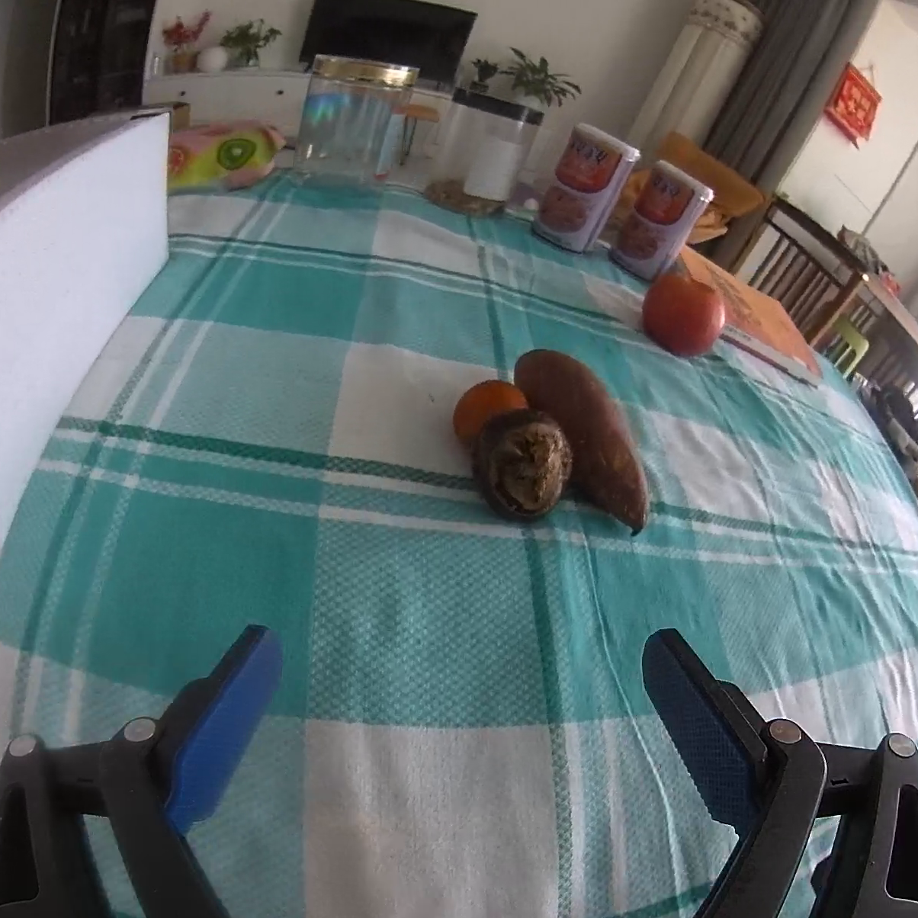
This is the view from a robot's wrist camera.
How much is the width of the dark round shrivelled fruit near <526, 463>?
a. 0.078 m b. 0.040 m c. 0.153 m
b
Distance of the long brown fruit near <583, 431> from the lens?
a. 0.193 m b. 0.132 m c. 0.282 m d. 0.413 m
a
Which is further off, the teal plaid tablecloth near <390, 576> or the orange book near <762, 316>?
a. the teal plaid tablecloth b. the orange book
b
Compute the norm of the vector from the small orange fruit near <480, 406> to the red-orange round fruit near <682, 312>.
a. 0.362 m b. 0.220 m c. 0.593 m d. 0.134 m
b
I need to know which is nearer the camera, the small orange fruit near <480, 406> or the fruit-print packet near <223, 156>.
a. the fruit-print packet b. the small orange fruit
b
